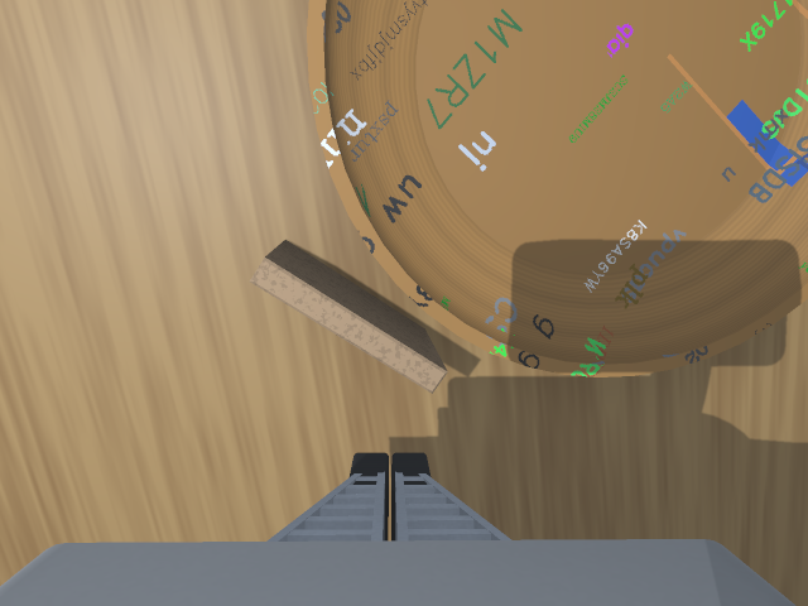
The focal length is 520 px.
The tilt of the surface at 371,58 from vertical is 64°.
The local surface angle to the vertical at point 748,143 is 90°.
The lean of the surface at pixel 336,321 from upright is 90°.
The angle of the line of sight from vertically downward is 14°.
